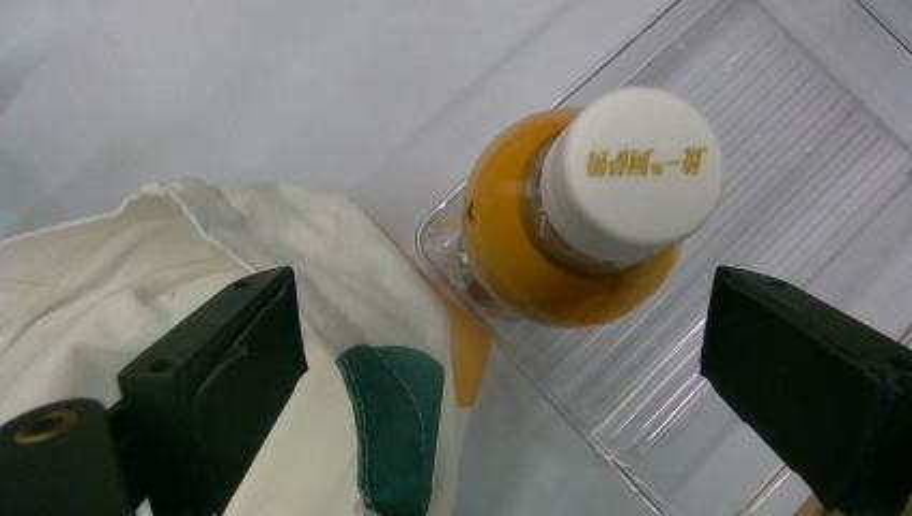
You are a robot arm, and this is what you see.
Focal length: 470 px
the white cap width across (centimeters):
3
